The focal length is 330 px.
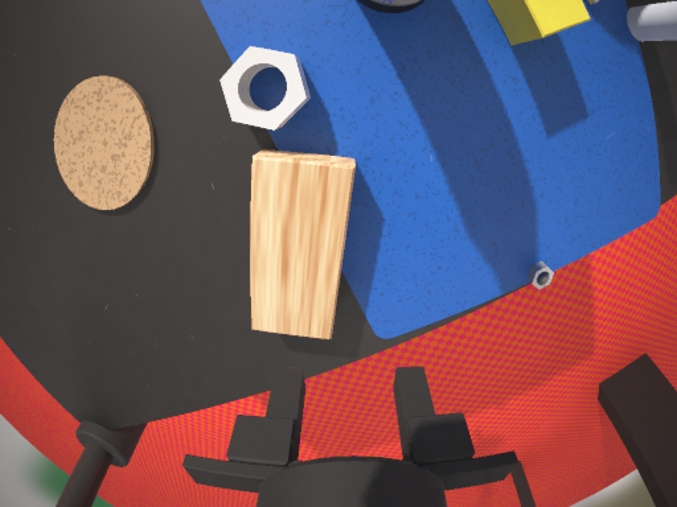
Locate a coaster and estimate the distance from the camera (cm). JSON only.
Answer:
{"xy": [103, 143], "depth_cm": 16.8}

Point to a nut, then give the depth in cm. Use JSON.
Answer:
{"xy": [243, 78], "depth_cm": 14.5}

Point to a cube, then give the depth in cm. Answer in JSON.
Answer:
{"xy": [537, 17], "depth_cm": 10.6}

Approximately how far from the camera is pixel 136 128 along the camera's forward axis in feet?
0.542

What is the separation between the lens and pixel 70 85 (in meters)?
0.152

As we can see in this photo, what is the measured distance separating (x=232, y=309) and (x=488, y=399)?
4.758ft

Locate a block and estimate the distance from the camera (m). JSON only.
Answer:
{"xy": [298, 239], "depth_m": 0.172}

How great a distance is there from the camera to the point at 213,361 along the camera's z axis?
25.0cm

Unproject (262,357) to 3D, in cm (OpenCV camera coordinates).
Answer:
(-5.9, 8.0, 24.5)

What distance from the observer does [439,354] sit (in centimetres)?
116.8

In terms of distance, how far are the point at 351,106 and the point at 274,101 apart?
0.041 metres

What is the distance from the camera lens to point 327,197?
16.1 cm

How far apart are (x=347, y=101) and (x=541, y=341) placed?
1.353m

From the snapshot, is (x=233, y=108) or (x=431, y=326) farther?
(x=431, y=326)

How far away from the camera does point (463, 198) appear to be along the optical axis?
185 millimetres

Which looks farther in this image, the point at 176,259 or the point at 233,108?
the point at 176,259

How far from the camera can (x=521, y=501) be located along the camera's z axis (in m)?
1.373

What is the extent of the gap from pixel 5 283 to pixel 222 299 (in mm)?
278

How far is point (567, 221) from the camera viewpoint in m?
0.188

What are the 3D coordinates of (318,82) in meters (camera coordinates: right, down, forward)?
(-0.011, -0.090, 0.159)

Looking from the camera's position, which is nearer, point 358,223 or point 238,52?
point 238,52
